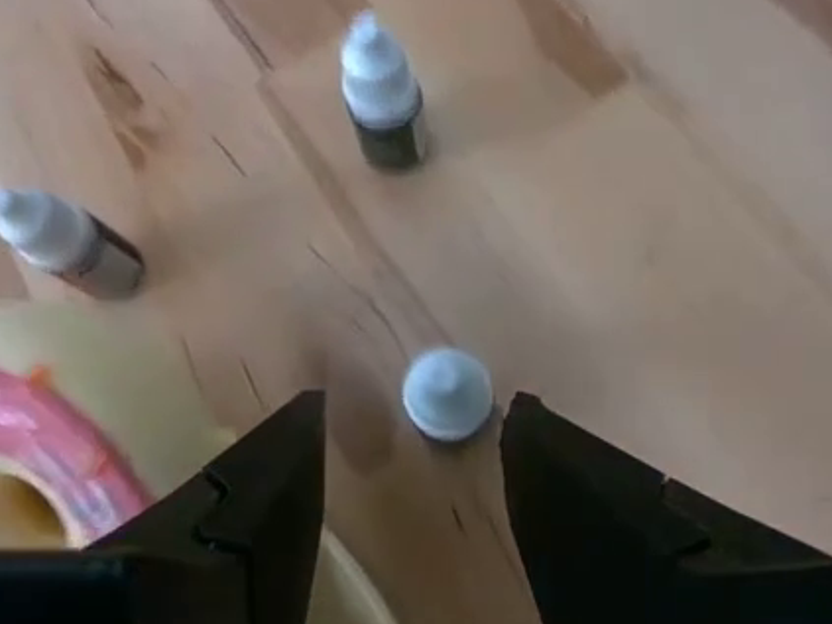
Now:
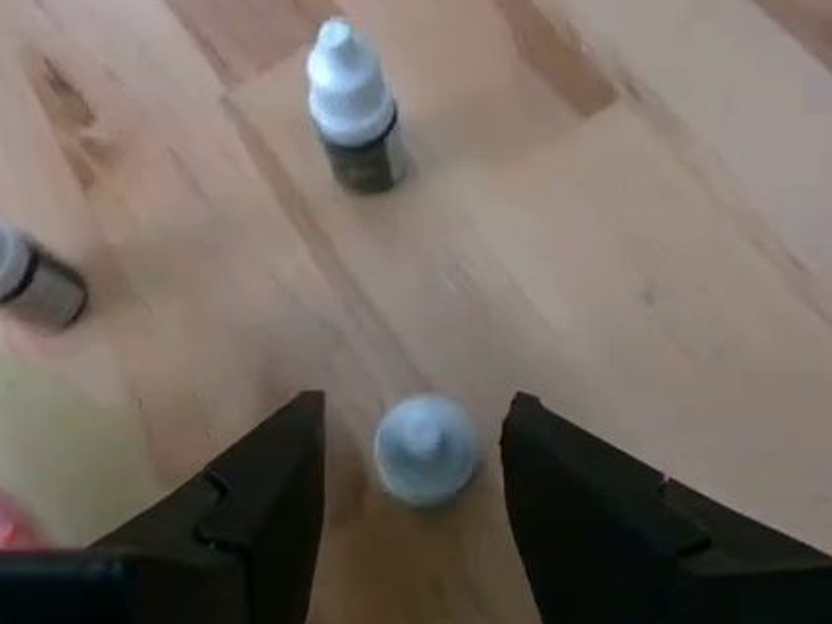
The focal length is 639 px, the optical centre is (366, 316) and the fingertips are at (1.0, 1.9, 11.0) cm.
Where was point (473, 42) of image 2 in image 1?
[491, 31]
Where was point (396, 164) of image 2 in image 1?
[420, 144]
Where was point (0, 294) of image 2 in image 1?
[74, 265]
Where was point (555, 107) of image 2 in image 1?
[568, 89]
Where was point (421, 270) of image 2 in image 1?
[443, 240]
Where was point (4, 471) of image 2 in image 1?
[97, 411]
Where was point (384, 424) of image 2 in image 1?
[410, 375]
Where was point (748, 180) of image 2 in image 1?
[749, 156]
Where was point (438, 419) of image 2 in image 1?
[458, 368]
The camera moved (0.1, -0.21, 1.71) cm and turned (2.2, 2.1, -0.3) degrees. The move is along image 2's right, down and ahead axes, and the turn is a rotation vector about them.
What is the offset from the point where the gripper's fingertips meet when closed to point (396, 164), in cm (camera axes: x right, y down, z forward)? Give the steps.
In image 1: (420, 144)
Lens distortion: small
With the camera's turn undone = (420, 144) rotated by (-2.2, -2.1, 0.3) degrees = (397, 171)
Parallax in y = 171 - 164 = 7 px, too small to triangulate
Estimated depth ≈ 15.4 cm
Right of the camera = (x - centre x) * depth / focal length = (396 - 366) * 15.4 / 639 = 0.7 cm
Down from the camera = (y - centre y) * depth / focal length = (164 - 316) * 15.4 / 639 = -3.7 cm
Offset = (right, down, depth) - fingertips = (0.7, -3.7, 15.4) - (1.0, 1.9, 11.0) = (-0.3, -5.6, 4.4) cm
Would closing now pinch that exact spot? no
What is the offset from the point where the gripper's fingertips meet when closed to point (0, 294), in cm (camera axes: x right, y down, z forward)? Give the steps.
In image 1: (74, 265)
Lens distortion: small
With the camera's turn undone = (74, 265) rotated by (-2.2, -2.1, 0.3) degrees = (46, 287)
Parallax in x = 46 - 0 = 46 px
Pixels from centre = 46 - 366 = -320 px
Depth = (focal length * move right - pixels from centre * move ahead) / parallax = (639 * 0.1 - (-320) * 1.71) / 46 = (63.9 - (-547.2)) / 46 = 611.1 / 46 = 13.3 cm
Right of the camera = (x - centre x) * depth / focal length = (0 - 366) * 13.3 / 639 = -7.6 cm
Down from the camera = (y - centre y) * depth / focal length = (294 - 316) * 13.3 / 639 = -0.5 cm
Offset = (right, down, depth) - fingertips = (-7.6, -0.5, 13.3) - (1.0, 1.9, 11.0) = (-8.6, -2.4, 2.3) cm
Would closing now pinch that exact spot? no
